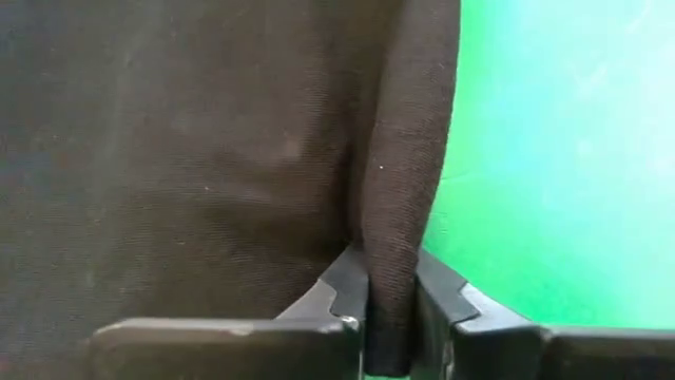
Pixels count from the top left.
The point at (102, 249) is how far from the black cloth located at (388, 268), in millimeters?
109 millimetres.

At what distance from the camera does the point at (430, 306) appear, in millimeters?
66 millimetres.

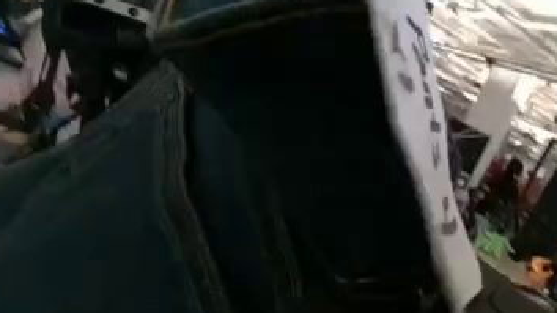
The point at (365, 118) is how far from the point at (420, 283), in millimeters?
27 millimetres.

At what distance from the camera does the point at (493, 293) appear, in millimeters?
68 millimetres.

